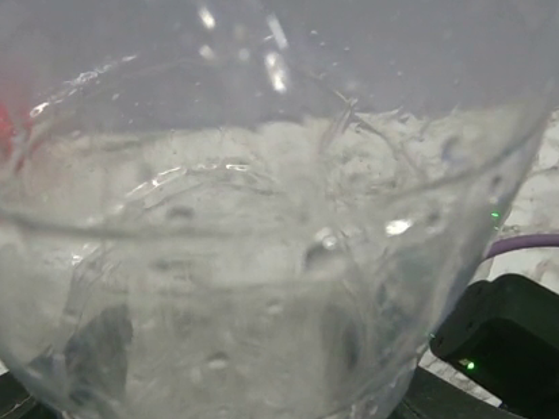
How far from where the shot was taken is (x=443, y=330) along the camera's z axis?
341 millimetres

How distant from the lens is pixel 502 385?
311mm

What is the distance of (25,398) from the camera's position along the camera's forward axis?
0.08 metres

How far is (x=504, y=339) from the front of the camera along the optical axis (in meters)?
0.30

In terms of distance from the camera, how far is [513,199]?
0.73 m

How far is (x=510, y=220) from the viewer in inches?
27.70

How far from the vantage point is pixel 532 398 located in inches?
12.13

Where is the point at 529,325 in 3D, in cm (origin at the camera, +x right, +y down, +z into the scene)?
(13.7, 6.4, 29.2)

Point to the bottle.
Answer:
[206, 262]

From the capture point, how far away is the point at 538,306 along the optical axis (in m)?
0.30
